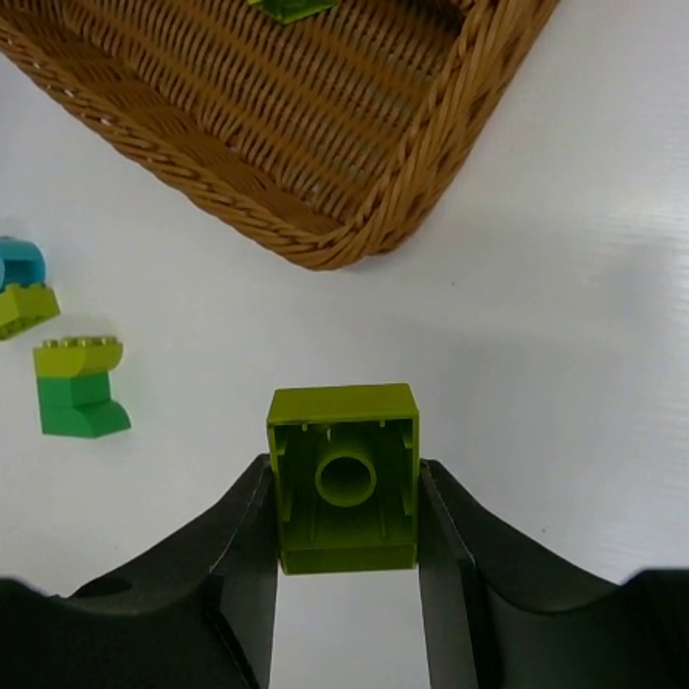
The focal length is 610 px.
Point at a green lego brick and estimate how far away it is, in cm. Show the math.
Position in the image: (343, 443)
Endpoints: (341, 388), (350, 569)
Size in pixels = √((350 - 341)² + (569 - 388)²) = 181 px
True size ≈ 4.2 cm
Distance = focal length · true size / size in pixels = 610 · 4.2 / 181 = 14.2 cm
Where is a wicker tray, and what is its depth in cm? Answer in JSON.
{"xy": [320, 132], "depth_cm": 31.1}
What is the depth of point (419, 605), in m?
0.335
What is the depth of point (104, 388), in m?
0.405
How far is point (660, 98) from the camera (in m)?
0.253
